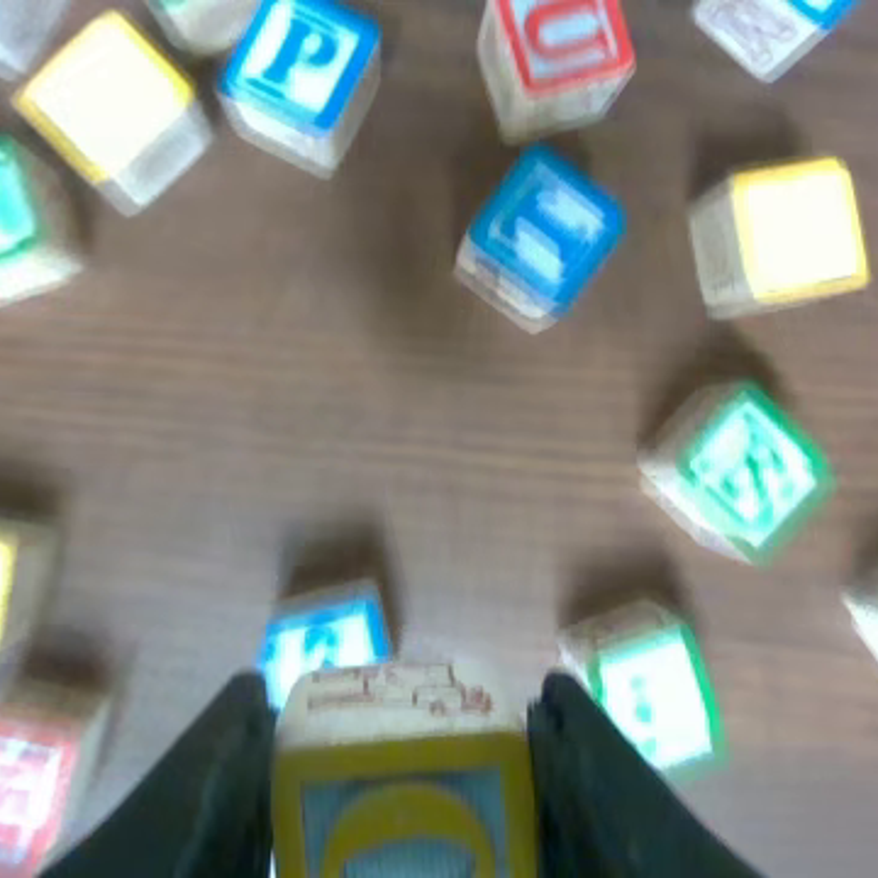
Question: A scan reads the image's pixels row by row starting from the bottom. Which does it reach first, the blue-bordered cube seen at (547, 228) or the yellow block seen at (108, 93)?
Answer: the blue-bordered cube

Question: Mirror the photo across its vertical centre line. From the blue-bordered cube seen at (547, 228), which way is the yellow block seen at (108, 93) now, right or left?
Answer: right

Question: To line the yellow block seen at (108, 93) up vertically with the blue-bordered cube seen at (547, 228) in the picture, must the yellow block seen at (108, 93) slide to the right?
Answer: yes

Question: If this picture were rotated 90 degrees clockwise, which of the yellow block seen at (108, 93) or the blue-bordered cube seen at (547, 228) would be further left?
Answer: the blue-bordered cube

